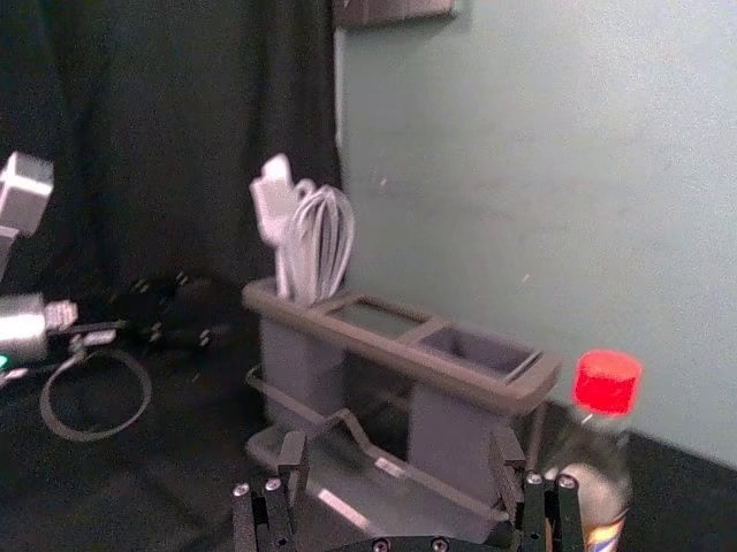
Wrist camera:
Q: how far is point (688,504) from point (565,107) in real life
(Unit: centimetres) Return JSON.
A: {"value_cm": 54.8}
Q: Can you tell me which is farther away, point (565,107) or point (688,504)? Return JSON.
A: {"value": "point (565,107)"}
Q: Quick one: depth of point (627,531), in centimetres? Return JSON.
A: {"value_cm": 34.4}
